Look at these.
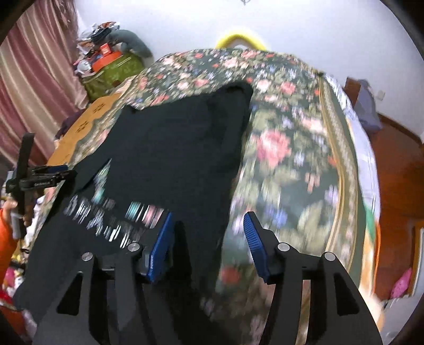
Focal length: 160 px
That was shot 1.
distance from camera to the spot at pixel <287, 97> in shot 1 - 32.5 cm
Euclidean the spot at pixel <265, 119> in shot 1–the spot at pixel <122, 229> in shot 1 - 24.2 cm
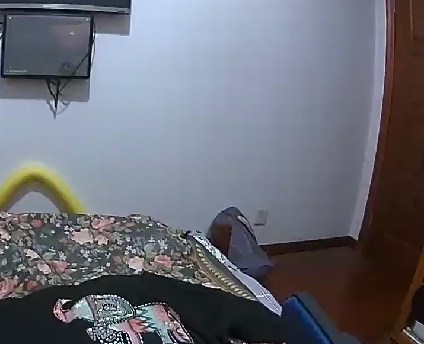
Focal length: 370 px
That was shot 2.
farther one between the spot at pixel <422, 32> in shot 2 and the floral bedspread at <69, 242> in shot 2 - the spot at pixel <422, 32> in shot 2
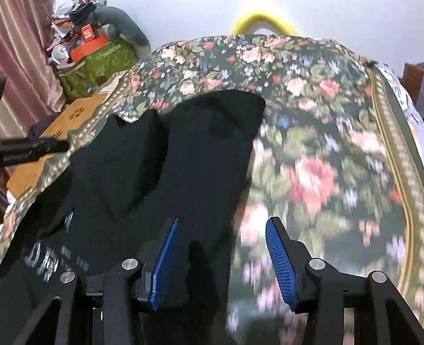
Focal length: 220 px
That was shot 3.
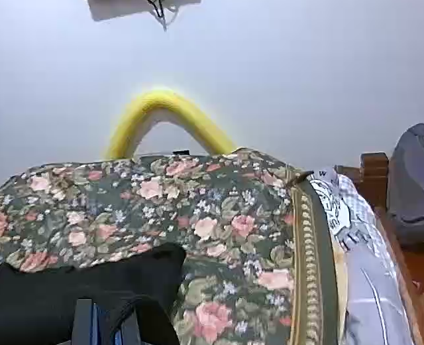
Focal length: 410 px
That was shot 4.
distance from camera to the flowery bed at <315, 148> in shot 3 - 20.4 cm
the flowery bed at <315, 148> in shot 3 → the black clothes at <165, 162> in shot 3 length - 15.2 cm
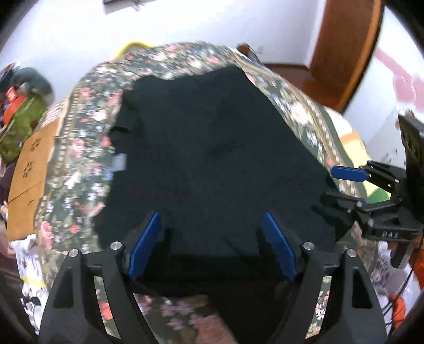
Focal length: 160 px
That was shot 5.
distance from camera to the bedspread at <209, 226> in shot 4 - 72.4 cm
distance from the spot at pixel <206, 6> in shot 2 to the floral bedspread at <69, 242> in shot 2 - 139.2 cm
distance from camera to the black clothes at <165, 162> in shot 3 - 20.2 cm
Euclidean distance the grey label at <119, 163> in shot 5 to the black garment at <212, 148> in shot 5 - 13.9 cm
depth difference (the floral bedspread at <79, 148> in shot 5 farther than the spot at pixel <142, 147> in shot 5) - 13.2 cm
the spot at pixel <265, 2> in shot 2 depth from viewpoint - 188.7 cm
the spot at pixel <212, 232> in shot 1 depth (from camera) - 14.8 cm
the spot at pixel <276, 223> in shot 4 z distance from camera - 68.5 cm
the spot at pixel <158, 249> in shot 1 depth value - 7.8 cm
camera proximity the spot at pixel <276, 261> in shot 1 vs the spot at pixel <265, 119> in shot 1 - the spot at pixel <276, 261> in shot 1
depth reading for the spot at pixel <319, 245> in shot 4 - 62.1 cm
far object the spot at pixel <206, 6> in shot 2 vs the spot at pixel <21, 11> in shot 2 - the spot at pixel <206, 6> in shot 2
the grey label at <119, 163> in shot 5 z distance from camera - 21.4 cm
